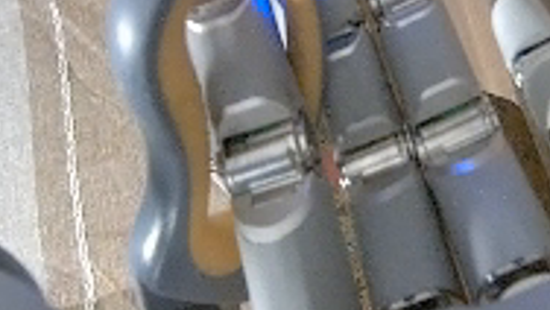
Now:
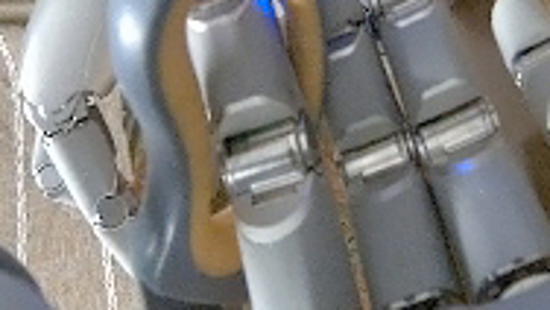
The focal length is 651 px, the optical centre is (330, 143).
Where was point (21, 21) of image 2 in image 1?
out of view
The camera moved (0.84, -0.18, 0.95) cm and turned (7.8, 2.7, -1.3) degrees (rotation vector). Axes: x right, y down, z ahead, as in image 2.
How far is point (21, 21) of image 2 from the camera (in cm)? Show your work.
Match in image 1: out of view, so can't triangulate
Estimated depth ≈ 106.2 cm
